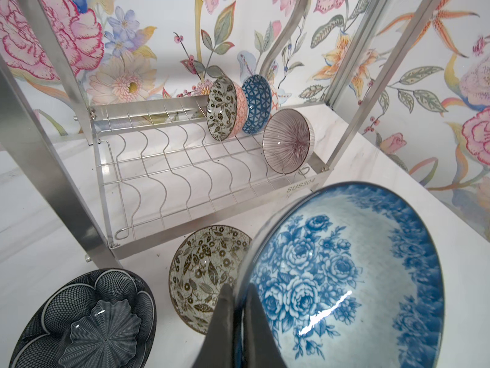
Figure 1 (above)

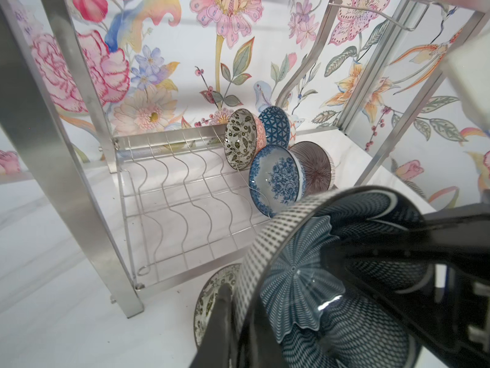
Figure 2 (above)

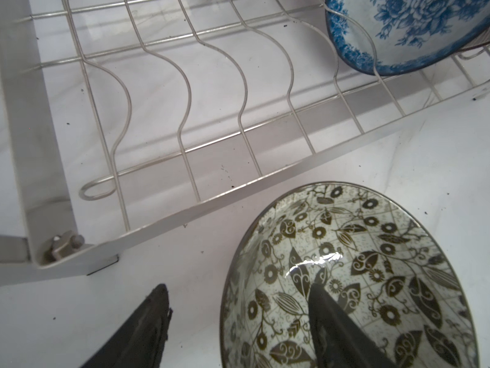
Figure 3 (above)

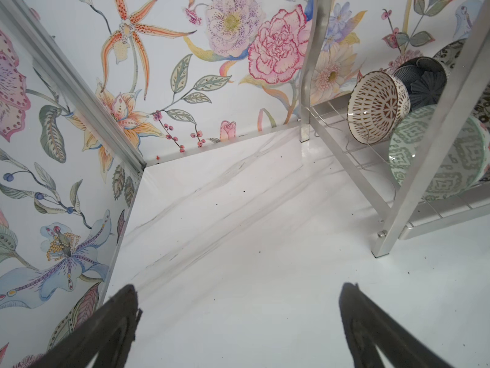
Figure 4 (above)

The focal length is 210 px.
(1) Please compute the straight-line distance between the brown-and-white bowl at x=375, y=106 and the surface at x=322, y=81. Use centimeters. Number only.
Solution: 16.9
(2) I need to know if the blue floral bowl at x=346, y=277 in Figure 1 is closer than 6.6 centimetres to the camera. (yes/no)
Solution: no
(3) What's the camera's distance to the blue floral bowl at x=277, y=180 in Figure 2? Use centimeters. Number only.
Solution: 40.4
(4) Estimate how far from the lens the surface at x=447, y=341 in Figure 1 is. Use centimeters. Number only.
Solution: 31.1
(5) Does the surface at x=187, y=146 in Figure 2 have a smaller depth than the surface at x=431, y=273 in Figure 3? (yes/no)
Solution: no
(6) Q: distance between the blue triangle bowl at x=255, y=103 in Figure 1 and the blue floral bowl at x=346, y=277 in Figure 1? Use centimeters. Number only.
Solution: 37.9
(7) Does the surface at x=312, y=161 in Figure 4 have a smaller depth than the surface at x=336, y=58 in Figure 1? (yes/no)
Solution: yes
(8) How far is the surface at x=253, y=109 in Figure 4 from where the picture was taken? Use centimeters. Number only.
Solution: 53.1
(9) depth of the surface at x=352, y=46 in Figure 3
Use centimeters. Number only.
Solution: 17.5
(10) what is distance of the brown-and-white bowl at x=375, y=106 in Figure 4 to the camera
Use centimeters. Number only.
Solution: 37.8
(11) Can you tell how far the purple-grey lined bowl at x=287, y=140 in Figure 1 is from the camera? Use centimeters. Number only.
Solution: 42.7
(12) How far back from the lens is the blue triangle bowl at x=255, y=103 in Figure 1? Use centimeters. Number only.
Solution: 44.6
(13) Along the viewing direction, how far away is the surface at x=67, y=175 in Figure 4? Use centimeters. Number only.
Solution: 39.4
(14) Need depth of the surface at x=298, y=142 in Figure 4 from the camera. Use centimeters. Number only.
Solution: 48.3
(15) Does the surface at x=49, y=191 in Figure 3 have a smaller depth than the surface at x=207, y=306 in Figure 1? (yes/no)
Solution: yes
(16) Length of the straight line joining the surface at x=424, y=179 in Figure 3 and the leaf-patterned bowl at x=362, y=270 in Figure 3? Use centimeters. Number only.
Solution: 11.2
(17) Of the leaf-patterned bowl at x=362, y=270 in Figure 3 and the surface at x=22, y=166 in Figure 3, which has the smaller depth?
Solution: surface at x=22, y=166 in Figure 3
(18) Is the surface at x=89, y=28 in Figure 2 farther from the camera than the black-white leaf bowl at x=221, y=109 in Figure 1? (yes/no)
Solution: no
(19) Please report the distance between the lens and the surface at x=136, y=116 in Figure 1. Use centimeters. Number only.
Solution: 41.8
